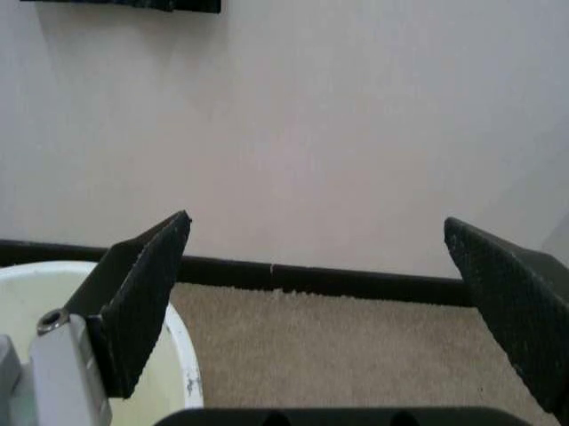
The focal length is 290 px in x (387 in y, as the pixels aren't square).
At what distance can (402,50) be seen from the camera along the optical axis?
0.465m

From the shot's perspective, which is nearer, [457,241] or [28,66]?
[457,241]

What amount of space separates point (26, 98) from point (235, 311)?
475 millimetres

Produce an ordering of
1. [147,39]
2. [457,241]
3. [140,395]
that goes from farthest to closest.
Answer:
[147,39], [140,395], [457,241]

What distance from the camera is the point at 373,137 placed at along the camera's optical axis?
518 millimetres

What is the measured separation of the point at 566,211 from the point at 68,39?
941 mm

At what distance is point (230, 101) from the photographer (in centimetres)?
50.1

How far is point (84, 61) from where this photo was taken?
0.481 metres

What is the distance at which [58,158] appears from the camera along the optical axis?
0.545 meters

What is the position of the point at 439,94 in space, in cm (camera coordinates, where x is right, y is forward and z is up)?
(27.0, 48.9, 15.4)

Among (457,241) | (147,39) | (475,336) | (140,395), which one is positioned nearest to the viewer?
(457,241)

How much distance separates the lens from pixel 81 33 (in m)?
0.465

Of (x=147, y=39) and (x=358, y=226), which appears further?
(x=358, y=226)

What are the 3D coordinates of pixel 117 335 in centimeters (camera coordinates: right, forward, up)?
(-4.0, 7.0, -2.2)

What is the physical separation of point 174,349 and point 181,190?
413 millimetres

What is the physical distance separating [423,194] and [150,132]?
0.522m

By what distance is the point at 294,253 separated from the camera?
2.007ft

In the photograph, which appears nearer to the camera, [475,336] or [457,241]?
[457,241]

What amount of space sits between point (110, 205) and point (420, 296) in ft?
2.193

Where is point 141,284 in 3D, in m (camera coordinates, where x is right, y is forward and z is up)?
(-0.040, 0.081, -0.015)

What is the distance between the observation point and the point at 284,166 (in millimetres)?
542

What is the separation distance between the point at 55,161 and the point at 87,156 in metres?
0.065

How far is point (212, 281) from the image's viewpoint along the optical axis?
0.631 m
